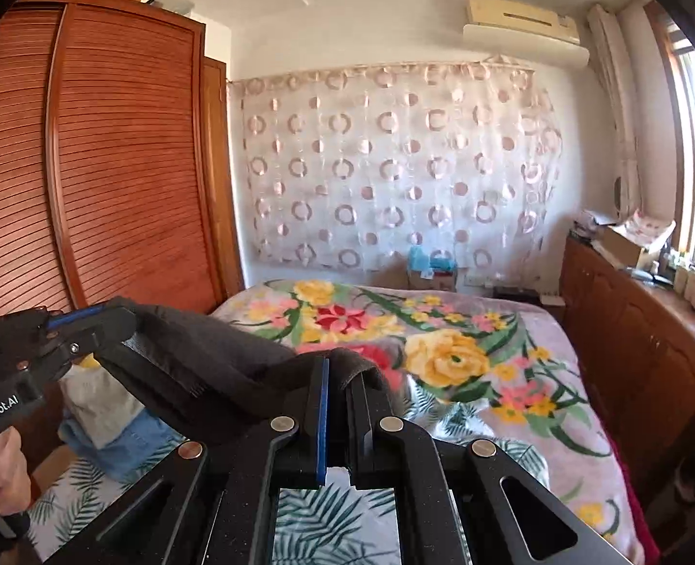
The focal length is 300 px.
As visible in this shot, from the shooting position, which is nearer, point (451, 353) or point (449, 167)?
point (451, 353)

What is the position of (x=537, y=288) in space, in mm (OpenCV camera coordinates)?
(1239, 30, 1713)

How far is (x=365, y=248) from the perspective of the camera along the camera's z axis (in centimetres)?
197.6

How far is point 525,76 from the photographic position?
1.265m

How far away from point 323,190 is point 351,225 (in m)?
0.289

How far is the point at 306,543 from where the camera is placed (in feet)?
0.780

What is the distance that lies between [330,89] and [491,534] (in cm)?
203.1

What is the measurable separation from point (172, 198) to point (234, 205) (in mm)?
1200

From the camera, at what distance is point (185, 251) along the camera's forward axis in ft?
3.467

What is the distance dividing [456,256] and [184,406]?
6.127 feet

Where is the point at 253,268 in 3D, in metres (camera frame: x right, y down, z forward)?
(-0.720, -0.107, 2.268)

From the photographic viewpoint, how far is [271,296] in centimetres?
131.5

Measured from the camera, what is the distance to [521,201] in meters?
1.569

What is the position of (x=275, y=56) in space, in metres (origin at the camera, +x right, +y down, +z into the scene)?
(-0.475, -1.545, 1.618)

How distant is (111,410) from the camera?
0.248 m

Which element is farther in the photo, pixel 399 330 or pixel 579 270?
pixel 579 270

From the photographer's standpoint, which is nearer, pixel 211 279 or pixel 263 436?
pixel 263 436

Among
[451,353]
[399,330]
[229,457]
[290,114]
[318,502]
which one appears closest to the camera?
[229,457]

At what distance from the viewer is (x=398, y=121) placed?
1.616m

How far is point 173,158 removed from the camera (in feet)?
3.005

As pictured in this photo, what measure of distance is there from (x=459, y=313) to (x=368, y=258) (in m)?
0.931

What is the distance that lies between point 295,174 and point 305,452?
2.013m

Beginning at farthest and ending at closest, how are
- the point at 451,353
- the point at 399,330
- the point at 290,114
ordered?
the point at 290,114
the point at 399,330
the point at 451,353
